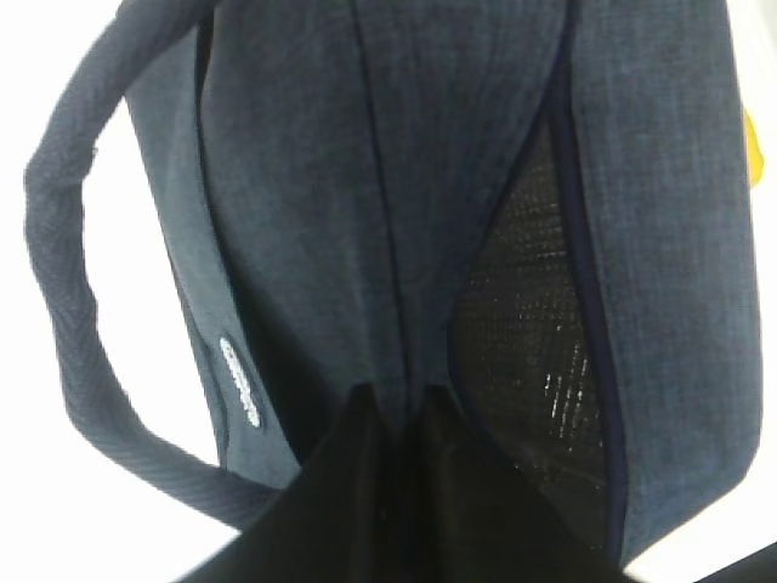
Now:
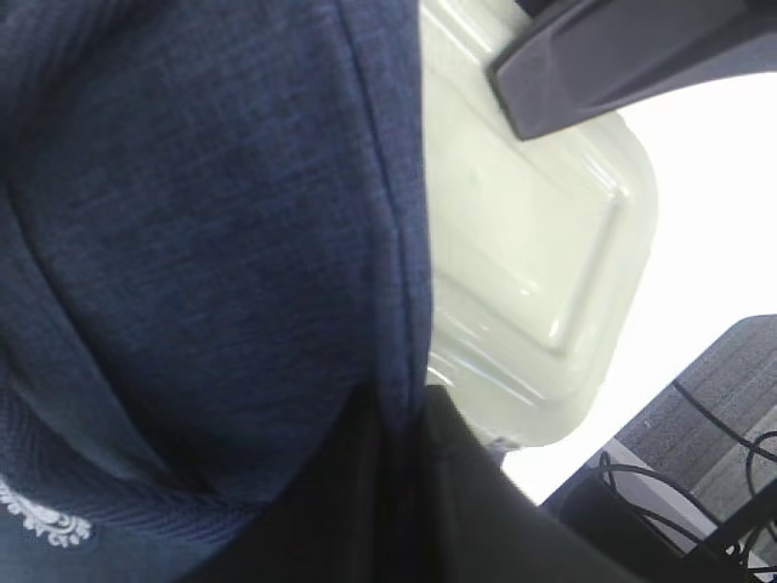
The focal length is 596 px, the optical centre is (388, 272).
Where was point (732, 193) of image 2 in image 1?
out of view
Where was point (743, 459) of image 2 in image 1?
out of view
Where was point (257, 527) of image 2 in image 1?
on the gripper
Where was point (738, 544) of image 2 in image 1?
out of view
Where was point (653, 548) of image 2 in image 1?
out of view
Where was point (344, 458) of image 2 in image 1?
on the gripper
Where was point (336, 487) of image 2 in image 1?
on the gripper
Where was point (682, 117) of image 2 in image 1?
out of view
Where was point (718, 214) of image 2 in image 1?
out of view
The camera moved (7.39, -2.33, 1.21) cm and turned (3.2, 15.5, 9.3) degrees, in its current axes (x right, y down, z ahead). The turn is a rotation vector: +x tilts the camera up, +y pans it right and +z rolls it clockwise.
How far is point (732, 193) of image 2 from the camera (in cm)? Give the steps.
Same point in image 1: out of view, so can't triangulate
Depth ≈ 42.5 cm
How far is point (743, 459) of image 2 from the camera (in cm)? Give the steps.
Same point in image 1: out of view, so can't triangulate
Depth ≈ 137.9 cm
